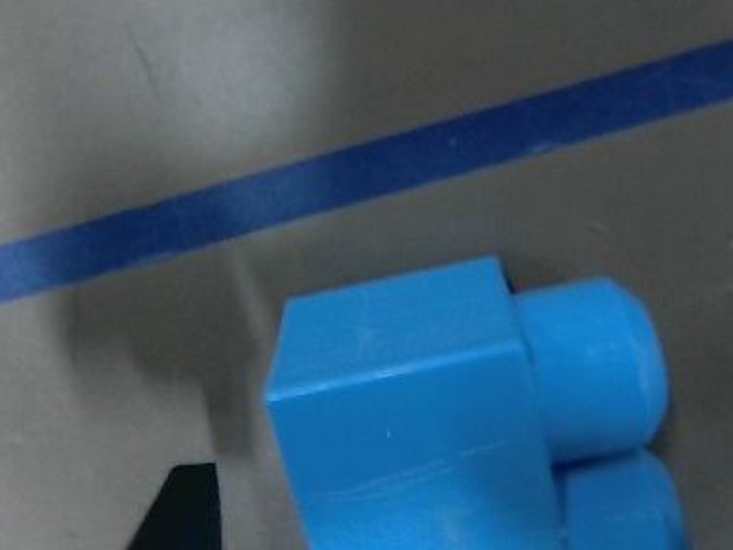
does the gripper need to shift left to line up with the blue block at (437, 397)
yes

